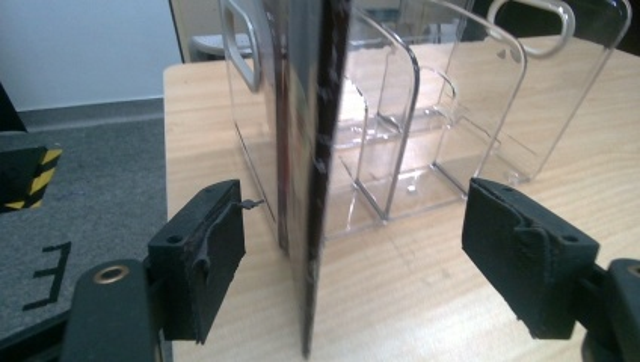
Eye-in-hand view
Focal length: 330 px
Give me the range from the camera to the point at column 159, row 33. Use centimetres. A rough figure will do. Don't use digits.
One hundred thirty-two centimetres.
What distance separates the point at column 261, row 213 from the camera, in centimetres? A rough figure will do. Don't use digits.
Twenty-four centimetres.
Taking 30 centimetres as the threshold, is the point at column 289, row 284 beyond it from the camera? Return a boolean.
False
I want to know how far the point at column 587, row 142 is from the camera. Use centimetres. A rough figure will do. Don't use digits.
Thirty-five centimetres.
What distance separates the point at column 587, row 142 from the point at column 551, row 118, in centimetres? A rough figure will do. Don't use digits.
Thirteen centimetres.
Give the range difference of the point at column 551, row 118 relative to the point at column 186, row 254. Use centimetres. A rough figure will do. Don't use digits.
Twenty centimetres.
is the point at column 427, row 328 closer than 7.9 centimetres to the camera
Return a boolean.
False
